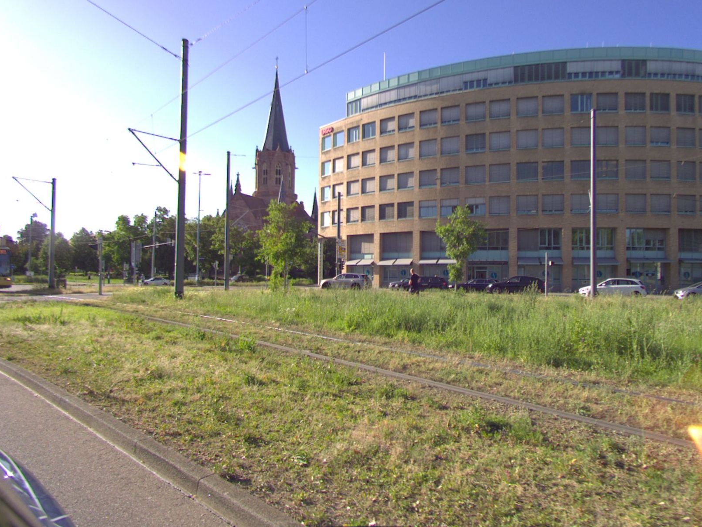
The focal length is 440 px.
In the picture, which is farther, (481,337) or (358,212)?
(358,212)

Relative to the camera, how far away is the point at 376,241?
54.8 m

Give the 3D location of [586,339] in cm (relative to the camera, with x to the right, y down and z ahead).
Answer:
(397, 124, 718)

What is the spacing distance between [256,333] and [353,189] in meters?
48.7

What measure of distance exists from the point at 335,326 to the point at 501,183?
4149cm

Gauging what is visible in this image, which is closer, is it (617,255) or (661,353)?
(661,353)

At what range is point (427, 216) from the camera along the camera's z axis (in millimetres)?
51320

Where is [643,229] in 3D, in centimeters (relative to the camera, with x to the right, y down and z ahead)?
(3117, -347, 4522)

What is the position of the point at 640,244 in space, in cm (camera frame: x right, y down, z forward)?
(3125, -199, 4584)

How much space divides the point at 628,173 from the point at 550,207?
868 centimetres

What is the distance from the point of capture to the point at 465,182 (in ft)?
162

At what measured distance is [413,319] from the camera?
1008 centimetres

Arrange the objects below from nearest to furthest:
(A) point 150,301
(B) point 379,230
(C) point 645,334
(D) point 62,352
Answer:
(C) point 645,334
(D) point 62,352
(A) point 150,301
(B) point 379,230

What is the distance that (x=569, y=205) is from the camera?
4562 cm

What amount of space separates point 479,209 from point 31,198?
40030mm

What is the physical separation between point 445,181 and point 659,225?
2278cm

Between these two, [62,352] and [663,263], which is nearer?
[62,352]

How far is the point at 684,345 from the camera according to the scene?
7105 mm

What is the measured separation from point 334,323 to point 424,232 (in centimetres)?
4074

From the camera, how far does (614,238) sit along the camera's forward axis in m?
45.4

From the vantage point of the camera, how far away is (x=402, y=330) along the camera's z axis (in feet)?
31.9

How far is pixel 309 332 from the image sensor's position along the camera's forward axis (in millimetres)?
11143

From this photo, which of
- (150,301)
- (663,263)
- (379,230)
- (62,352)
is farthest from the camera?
(379,230)
